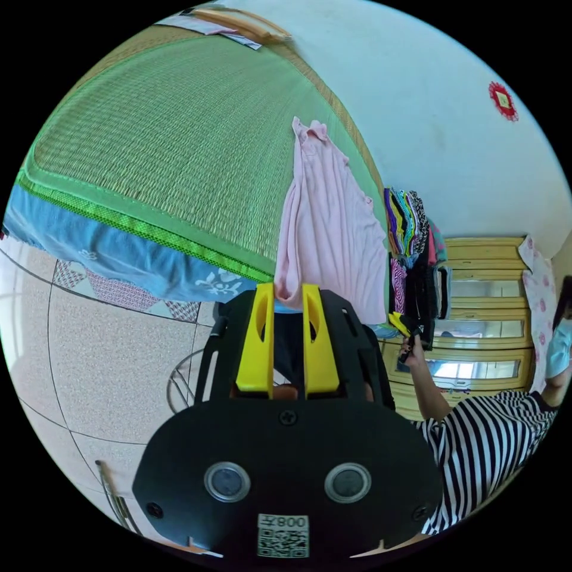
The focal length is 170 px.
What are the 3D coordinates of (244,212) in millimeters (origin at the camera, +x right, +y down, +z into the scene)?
(-63, -110, 213)

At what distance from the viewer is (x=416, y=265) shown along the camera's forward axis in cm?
125.7

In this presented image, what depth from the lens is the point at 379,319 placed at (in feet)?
2.058

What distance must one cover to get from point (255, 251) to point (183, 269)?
100 mm

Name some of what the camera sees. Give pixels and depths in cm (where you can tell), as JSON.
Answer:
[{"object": "green mat", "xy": [179, 143]}, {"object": "pink shirt", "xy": [325, 220], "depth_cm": 34.5}]

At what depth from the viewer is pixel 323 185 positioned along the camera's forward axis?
0.337m

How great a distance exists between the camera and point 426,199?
1.041 metres

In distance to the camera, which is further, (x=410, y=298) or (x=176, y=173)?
(x=410, y=298)

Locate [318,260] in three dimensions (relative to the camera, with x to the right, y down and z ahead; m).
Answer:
(0.054, -0.060, 0.313)

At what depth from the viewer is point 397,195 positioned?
0.967 metres

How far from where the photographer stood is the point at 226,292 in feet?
0.859

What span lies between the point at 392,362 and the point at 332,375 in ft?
6.477

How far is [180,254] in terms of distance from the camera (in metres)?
0.165

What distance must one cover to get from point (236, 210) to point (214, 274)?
90mm

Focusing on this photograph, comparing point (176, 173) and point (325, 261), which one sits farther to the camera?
point (325, 261)

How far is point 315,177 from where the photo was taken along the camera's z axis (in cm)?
32.0

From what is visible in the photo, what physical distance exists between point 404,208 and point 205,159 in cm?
126.3

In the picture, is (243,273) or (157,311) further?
(157,311)
